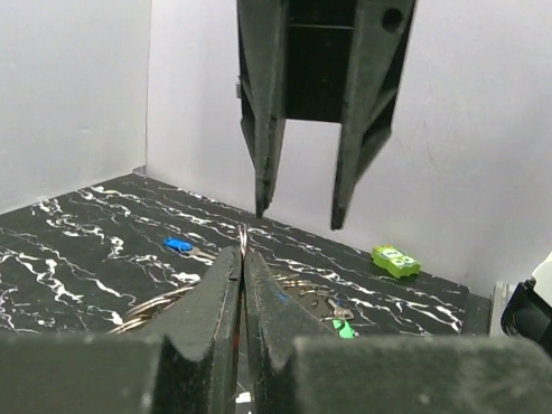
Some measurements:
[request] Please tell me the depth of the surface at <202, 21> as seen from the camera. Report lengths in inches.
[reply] Approx. 32 inches.
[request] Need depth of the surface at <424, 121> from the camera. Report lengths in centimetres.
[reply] Approx. 69 centimetres.
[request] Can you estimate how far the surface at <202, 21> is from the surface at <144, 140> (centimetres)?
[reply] Approx. 30 centimetres.
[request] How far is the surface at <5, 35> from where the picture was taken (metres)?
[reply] Approx. 0.63 metres.
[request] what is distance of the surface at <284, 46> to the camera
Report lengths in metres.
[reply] Approx. 0.18 metres.
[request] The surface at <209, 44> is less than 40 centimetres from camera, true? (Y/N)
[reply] N.
